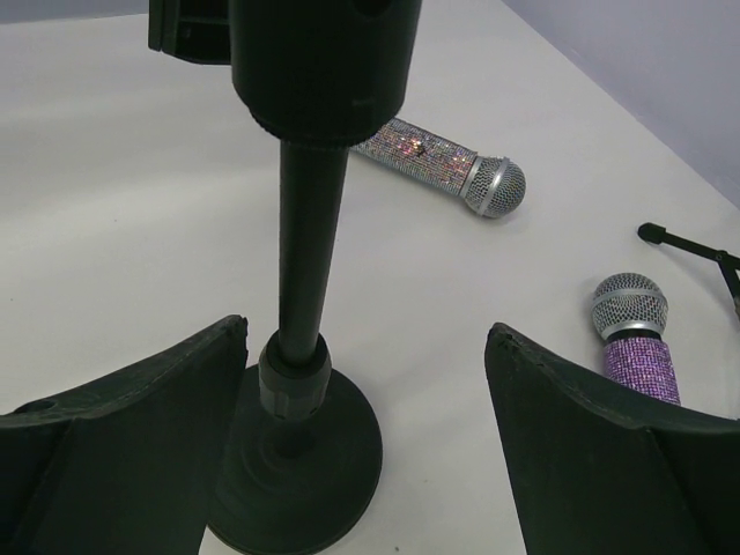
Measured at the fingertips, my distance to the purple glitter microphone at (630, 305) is twenty-five centimetres.
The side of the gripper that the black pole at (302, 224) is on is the left.
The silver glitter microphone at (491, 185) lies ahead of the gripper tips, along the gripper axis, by twenty centimetres.
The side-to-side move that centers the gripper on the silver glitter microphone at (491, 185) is ten centimetres to the right.
